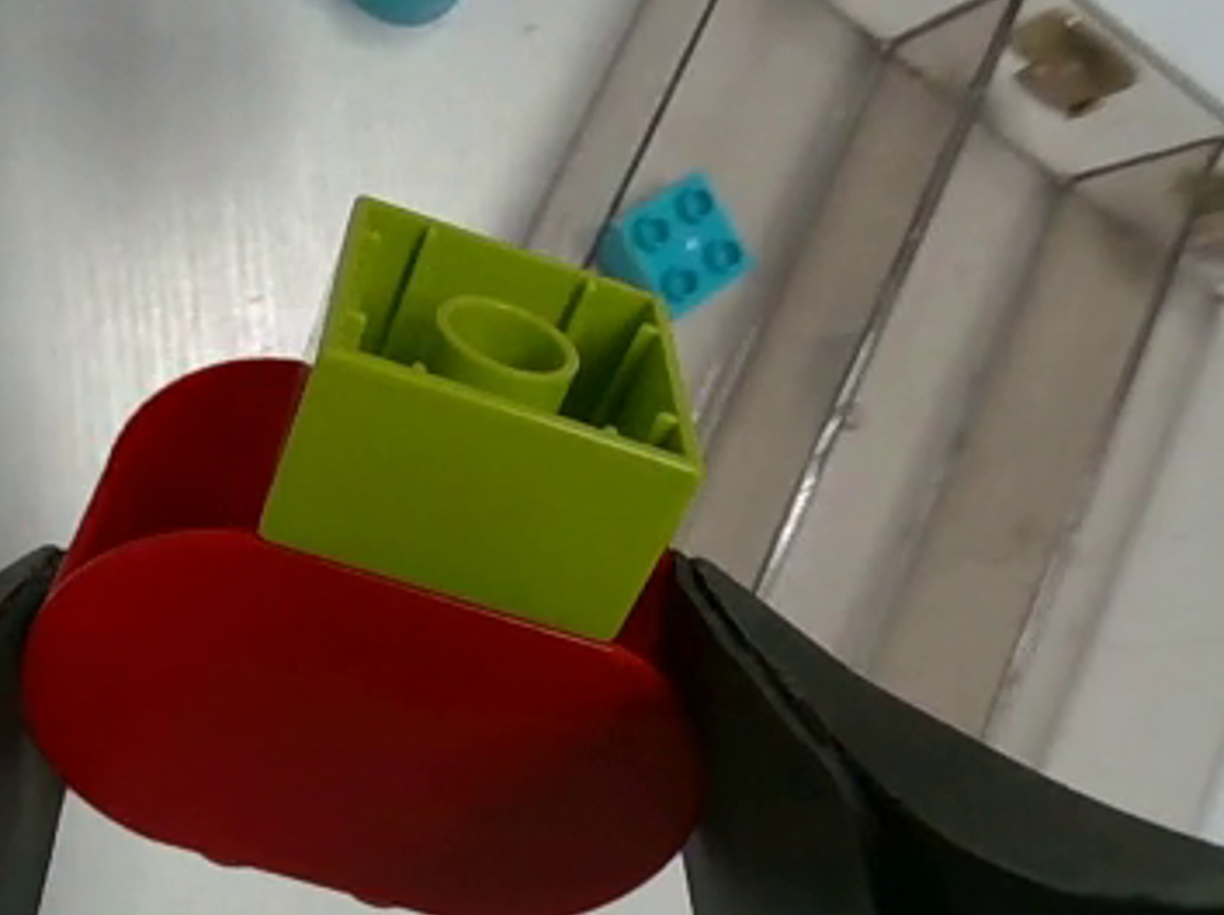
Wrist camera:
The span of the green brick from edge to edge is 31 mm.
